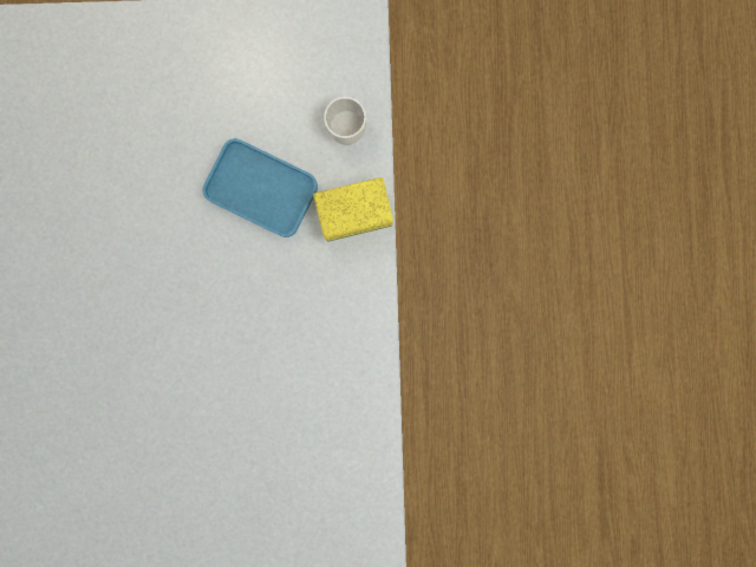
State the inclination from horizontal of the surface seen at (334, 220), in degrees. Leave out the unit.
0
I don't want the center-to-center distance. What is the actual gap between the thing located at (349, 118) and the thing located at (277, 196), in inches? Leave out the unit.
2.3
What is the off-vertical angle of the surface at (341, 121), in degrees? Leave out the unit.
89
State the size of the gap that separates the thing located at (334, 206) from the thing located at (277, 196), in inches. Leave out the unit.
0.2
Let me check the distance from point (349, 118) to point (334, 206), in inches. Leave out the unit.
5.4
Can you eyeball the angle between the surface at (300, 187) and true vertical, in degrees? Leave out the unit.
90
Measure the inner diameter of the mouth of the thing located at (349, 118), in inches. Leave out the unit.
2.0
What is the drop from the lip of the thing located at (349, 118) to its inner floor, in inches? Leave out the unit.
1.5
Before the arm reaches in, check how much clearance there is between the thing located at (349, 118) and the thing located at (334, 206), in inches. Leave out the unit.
2.4
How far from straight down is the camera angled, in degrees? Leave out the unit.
2
